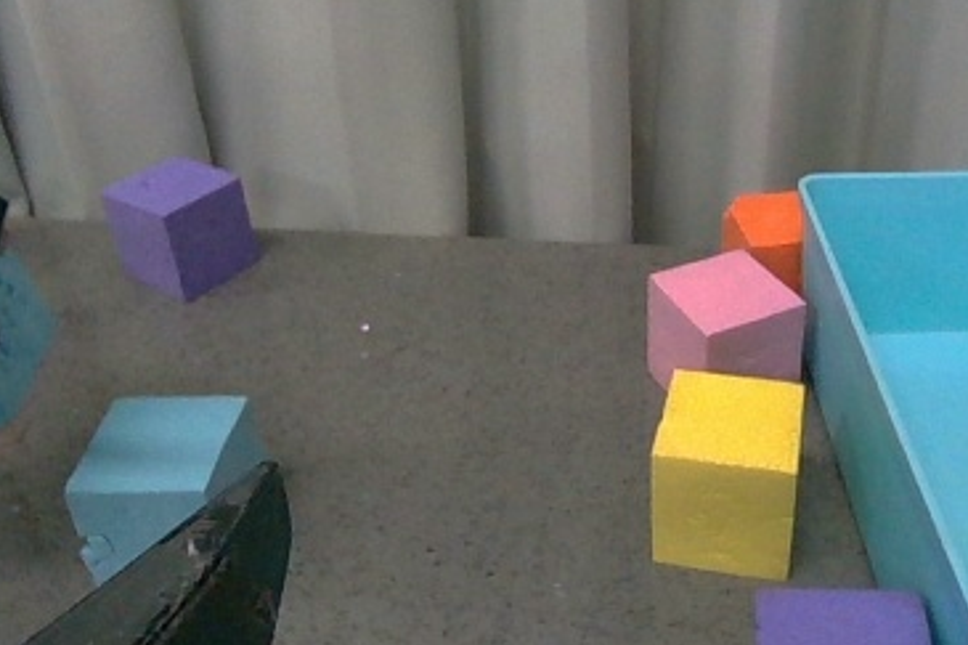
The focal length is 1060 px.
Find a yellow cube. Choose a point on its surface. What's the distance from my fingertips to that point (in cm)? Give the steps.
Where the fingertips would meet: pixel (696, 491), depth ≈ 10.0 cm
Yellow cube: pixel (727, 441), depth ≈ 43.7 cm
Ahead = object depth − fingertip depth = 43.7 − 10.0 = 33.7 cm
Right of the fingertips ≈ 3.9 cm
Down from the fingertips ≈ 5.5 cm
Total distance = √(ahead² + right² + down²) = √(33.7² + 3.9² + 5.5²) = 34.4 cm
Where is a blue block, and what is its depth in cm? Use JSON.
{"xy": [163, 455], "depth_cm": 43.1}
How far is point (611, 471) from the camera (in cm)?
51.5
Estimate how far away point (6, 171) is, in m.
0.731
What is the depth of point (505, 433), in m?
0.539
